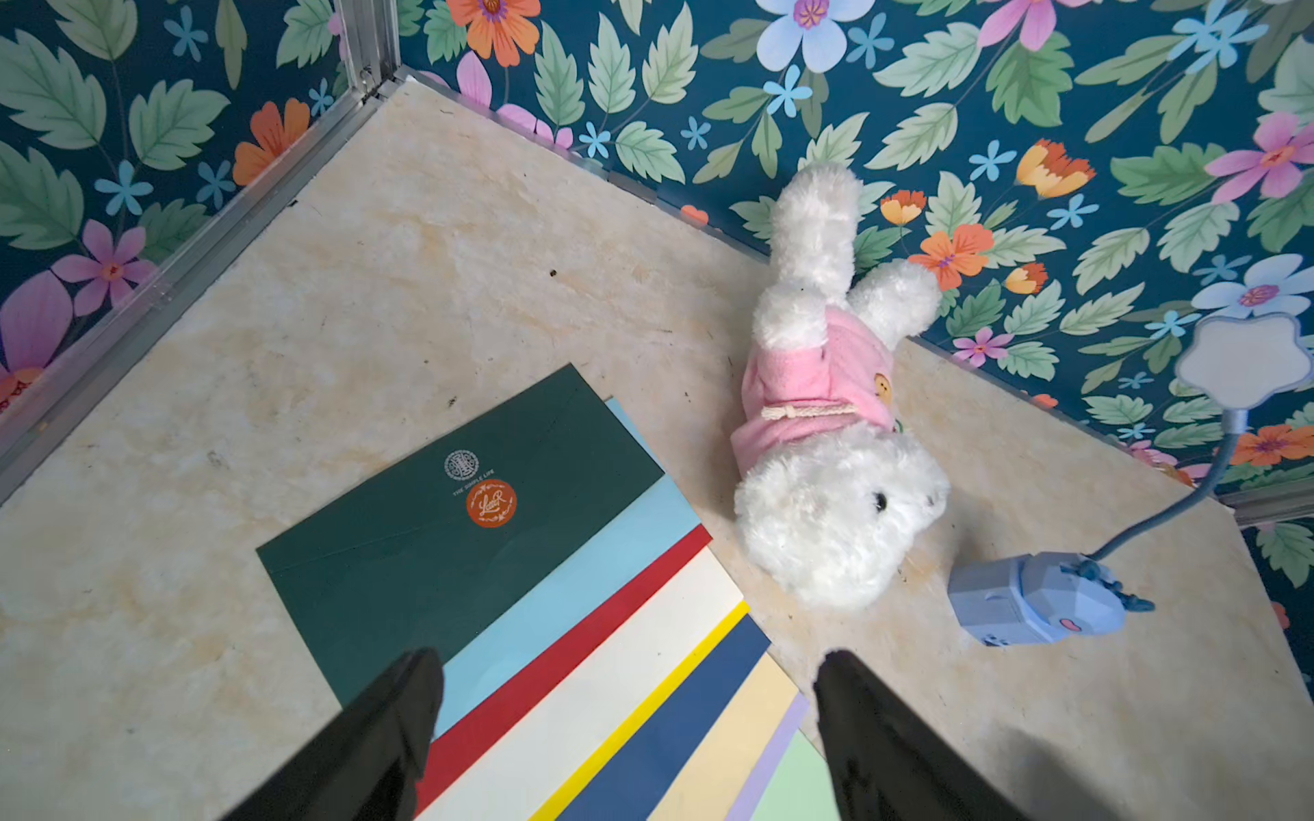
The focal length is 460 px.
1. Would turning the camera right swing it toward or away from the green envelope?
away from
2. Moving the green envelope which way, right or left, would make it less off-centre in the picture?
right
